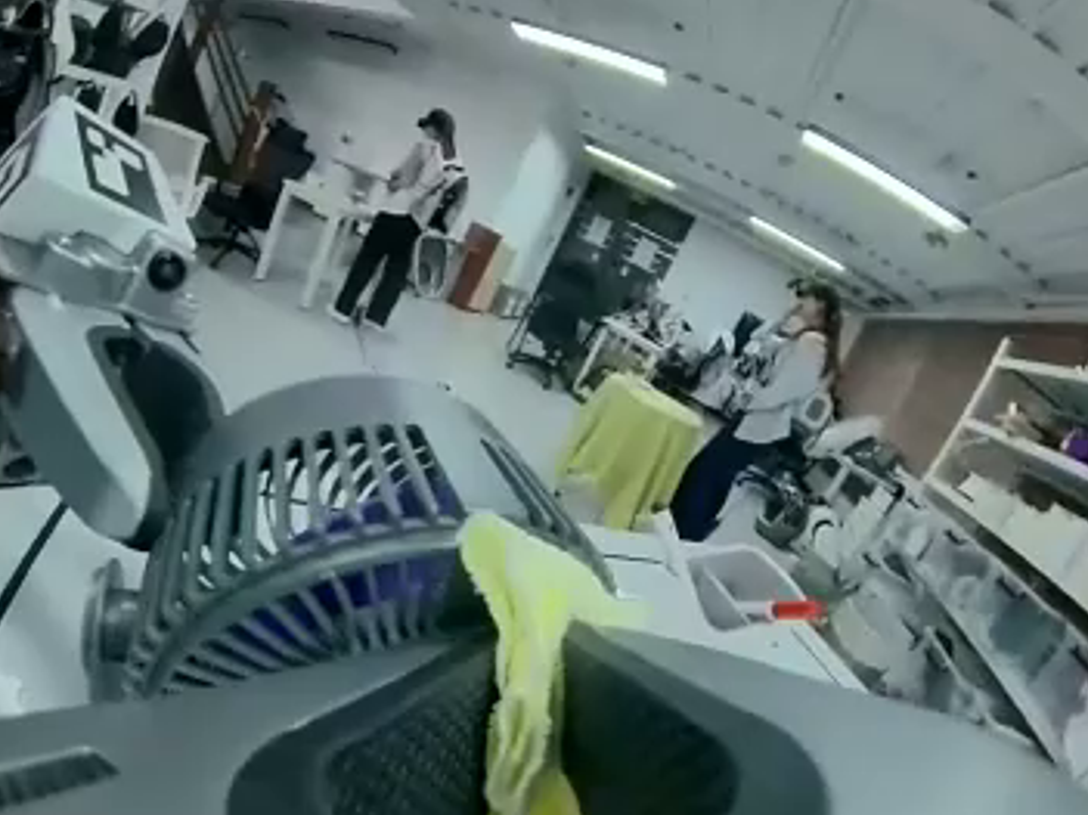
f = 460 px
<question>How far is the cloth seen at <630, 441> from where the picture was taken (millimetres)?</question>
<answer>about 2047 millimetres</answer>
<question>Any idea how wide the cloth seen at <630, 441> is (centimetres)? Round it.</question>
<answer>about 56 centimetres</answer>
